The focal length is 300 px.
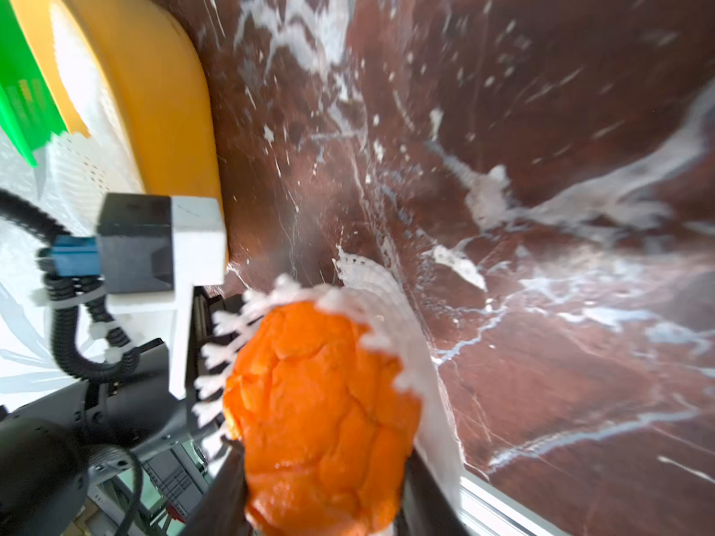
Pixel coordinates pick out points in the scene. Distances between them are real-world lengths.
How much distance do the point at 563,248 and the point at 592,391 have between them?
0.061 metres

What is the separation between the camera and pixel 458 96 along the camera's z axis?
0.113 metres

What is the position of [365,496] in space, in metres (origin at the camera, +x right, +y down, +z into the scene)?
(0.001, 0.049, 0.070)

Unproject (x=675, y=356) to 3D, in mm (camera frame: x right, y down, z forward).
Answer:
(103, 27, 113)

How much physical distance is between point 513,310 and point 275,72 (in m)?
0.161

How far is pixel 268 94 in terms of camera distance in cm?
16.8

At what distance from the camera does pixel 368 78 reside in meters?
0.129

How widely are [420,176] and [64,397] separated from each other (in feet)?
0.723

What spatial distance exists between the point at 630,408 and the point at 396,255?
108 mm

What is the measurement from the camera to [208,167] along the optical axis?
221 millimetres

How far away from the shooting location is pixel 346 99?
140mm

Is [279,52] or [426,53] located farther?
[279,52]

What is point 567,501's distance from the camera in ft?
0.564

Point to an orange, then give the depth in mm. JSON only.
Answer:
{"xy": [320, 394], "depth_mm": 77}

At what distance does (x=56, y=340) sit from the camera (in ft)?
0.406

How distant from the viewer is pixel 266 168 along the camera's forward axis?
7.90 inches

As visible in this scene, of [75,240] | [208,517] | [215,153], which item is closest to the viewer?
[208,517]

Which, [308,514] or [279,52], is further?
[279,52]

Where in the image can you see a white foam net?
[393,298]
